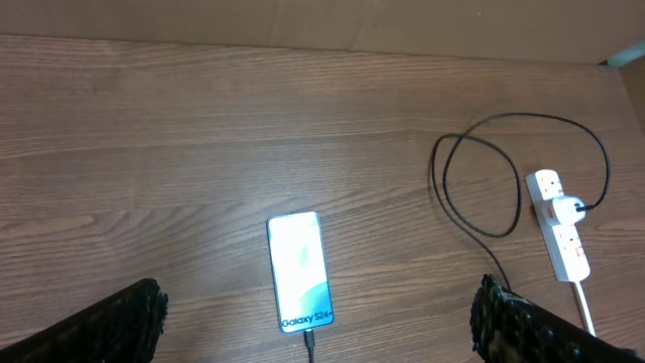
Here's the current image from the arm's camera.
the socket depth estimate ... 59.6 cm
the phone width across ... 7.7 cm
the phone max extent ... 16.0 cm
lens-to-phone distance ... 45.8 cm
